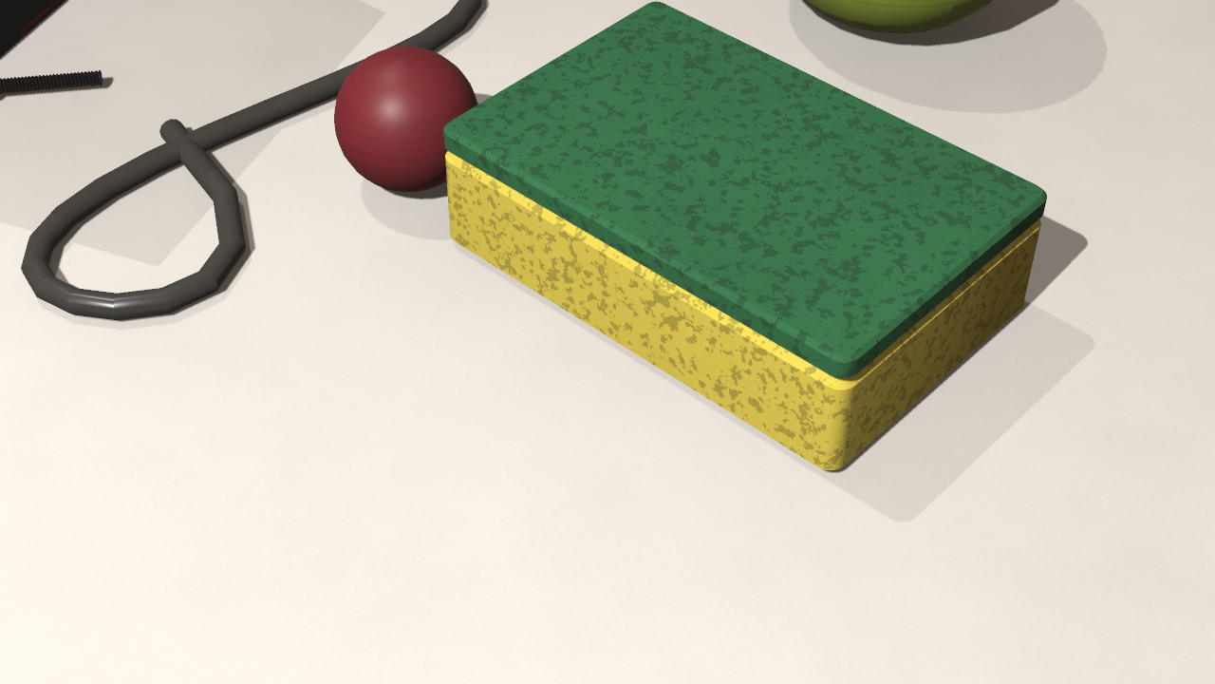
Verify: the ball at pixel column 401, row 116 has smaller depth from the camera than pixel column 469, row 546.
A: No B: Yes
A
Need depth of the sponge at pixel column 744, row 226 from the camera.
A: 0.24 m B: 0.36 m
B
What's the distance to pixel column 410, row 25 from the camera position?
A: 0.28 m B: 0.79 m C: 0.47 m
C
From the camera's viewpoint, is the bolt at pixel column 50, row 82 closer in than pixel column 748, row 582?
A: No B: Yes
A
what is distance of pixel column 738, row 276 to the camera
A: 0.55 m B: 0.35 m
B
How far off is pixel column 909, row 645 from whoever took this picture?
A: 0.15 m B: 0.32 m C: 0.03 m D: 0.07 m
B
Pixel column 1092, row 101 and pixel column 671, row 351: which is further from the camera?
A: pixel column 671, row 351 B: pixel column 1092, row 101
B
